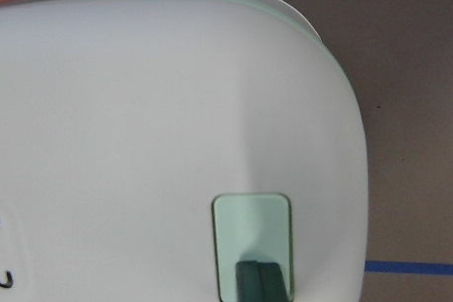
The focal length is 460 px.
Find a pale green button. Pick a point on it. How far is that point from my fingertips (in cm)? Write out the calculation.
Where the fingertips would meet: at (258, 293), depth: about 16.0 cm
Pale green button: at (251, 223), depth: about 14.6 cm
Ahead = object depth - fingertip depth = 14.6 - 16.0 = -1.4 cm
Right of the fingertips: about -0.3 cm
Down from the fingertips: about -2.8 cm
Total distance = sqrt(ahead^2 + right^2 + down^2) = sqrt((-1.4)^2 + (-0.3)^2 + (-2.8)^2) = 3.1 cm
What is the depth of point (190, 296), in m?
0.158
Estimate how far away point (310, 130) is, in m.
0.140
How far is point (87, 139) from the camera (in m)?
0.144
